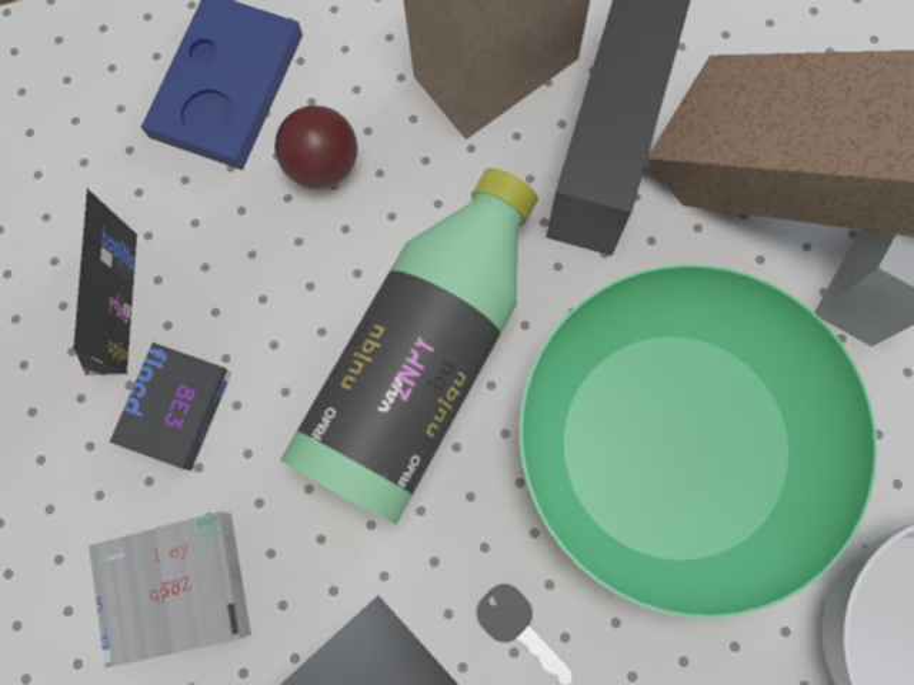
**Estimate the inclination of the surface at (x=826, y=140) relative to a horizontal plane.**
About 44 deg.

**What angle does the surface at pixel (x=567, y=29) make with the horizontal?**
About 90 deg.

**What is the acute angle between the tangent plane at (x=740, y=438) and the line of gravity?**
About 90 deg.

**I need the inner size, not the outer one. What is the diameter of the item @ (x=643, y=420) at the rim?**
About 5.9 inches.

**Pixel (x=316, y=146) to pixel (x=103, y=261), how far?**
About 4.5 inches.

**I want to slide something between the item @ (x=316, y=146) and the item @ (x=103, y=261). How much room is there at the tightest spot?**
About 3.2 inches.

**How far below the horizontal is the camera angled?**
About 77 deg.

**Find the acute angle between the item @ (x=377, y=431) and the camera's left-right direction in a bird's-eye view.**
About 61 deg.

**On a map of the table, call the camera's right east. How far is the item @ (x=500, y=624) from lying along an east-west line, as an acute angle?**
About 46 deg.

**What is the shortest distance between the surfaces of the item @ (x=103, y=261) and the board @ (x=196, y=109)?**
About 2.0 inches.

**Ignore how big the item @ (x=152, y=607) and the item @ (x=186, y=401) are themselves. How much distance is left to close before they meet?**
About 0.9 inches.

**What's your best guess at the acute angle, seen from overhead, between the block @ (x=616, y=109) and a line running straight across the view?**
About 73 deg.

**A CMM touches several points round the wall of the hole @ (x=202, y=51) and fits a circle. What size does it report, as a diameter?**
About 0.6 inches.

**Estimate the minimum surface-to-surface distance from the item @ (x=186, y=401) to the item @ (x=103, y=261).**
About 0.5 inches.

